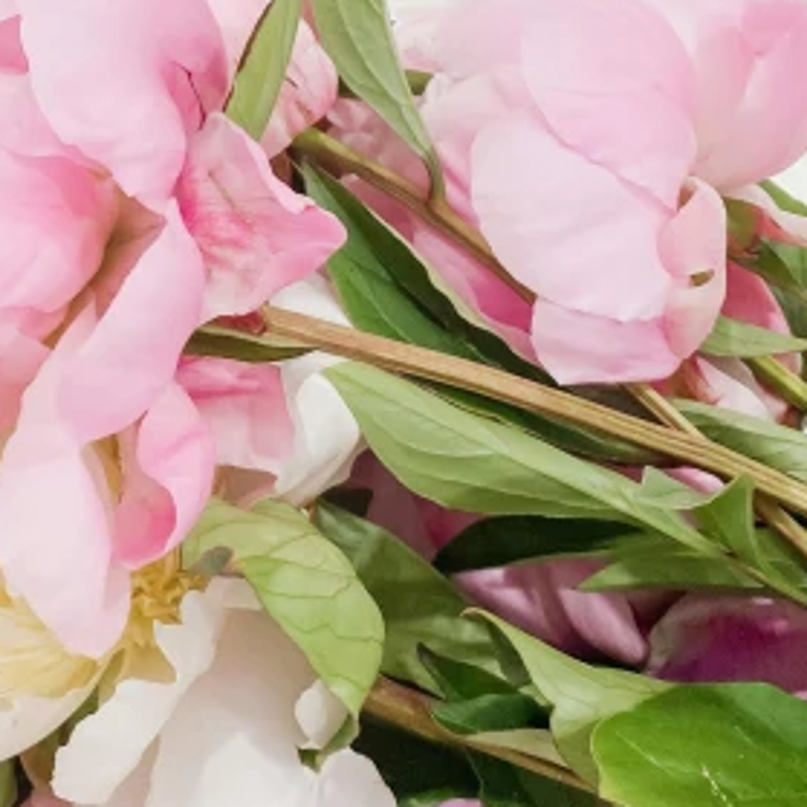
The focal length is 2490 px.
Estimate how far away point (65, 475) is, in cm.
45.3
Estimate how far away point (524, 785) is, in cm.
52.9
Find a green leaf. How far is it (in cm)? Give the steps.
Position in the image: (487, 458)
Edges: (331, 380), (698, 542)
Apparent size = sqrt((698 - 331)**2 + (542 - 380)**2) = 401 px
Real size ~ 7.9 cm
Distance = focal length * real size / apparent size = 2490 * 7.9 / 401 = 49.1 cm
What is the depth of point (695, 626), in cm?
53.2
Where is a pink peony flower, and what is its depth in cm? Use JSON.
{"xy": [65, 224], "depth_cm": 46.7}
